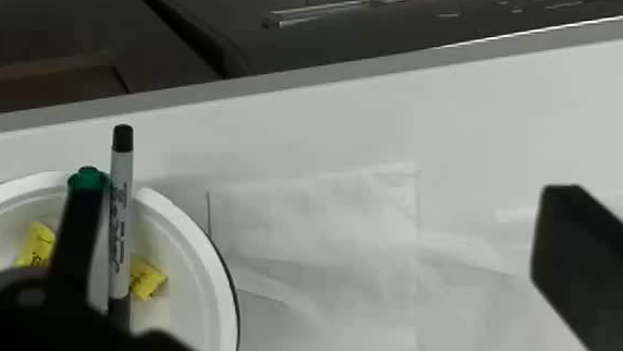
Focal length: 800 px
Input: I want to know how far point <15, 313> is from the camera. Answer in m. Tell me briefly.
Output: Relative to the camera, point <15, 313> sits at a depth of 0.107 m.
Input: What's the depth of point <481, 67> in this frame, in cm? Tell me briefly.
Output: The camera is separated from point <481, 67> by 49.5 cm.
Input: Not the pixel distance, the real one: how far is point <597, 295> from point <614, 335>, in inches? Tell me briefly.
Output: In the real scene, point <597, 295> and point <614, 335> are separated by 0.3 in, point to point.
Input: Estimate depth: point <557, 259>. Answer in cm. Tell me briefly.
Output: Looking through the camera, point <557, 259> is about 16.4 cm away.
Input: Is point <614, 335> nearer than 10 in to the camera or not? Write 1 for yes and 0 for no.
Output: 1
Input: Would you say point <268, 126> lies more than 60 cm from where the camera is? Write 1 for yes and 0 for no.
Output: 0
